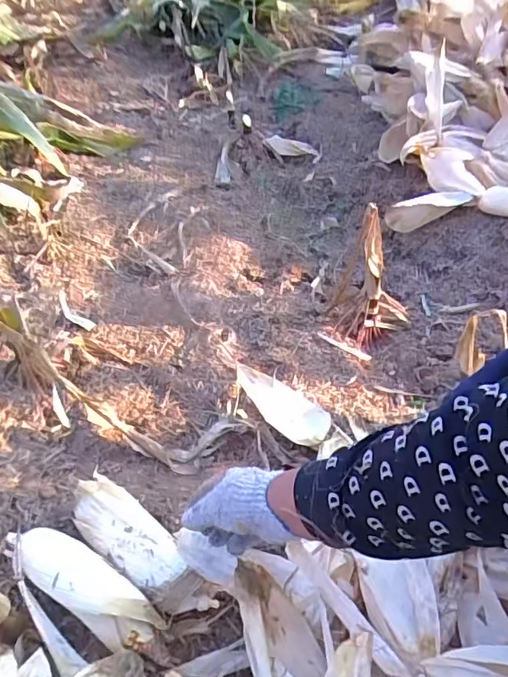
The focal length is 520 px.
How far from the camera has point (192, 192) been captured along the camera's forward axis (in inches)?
58.34

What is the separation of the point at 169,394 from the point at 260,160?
1.004 metres

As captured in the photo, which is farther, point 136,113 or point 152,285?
point 136,113

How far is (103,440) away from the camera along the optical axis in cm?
82.2

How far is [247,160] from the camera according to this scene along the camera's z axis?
5.320ft

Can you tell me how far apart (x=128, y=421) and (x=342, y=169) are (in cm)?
100.1

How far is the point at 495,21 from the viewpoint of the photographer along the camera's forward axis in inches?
61.46

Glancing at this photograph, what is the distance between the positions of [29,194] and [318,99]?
3.707 feet

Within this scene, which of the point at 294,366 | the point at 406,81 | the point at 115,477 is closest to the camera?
the point at 115,477

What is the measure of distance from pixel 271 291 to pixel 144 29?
2029 millimetres

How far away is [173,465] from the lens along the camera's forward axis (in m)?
0.802

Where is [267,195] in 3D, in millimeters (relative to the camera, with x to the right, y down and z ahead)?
(38, -418, 1514)

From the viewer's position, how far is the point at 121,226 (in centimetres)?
132.7

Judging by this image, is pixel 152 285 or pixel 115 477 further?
pixel 152 285

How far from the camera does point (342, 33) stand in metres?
2.480

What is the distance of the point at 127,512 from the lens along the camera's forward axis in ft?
2.179

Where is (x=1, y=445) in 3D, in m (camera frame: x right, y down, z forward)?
(-0.396, 0.168, 0.816)

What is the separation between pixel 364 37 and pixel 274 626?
241.9 centimetres

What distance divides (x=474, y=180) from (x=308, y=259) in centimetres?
42.7

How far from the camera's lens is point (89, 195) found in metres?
1.444

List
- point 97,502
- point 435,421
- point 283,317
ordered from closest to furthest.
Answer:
point 435,421 → point 97,502 → point 283,317

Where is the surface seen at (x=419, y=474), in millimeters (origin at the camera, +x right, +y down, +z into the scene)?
(122, 100, 381)

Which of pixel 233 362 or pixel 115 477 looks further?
pixel 233 362
